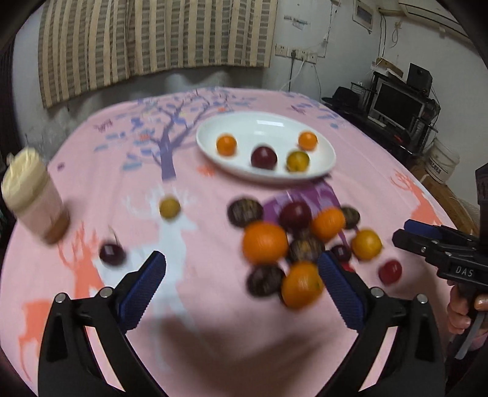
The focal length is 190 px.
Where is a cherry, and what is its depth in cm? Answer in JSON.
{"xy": [112, 253], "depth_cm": 15.4}
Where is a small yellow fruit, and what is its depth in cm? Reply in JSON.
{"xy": [169, 208], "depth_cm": 20.9}
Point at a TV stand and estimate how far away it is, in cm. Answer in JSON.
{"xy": [380, 130], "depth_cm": 83.5}
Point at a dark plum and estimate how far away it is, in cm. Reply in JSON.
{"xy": [263, 157], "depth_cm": 26.1}
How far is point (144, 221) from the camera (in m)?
0.210
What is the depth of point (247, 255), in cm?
17.2
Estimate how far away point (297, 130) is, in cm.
39.4
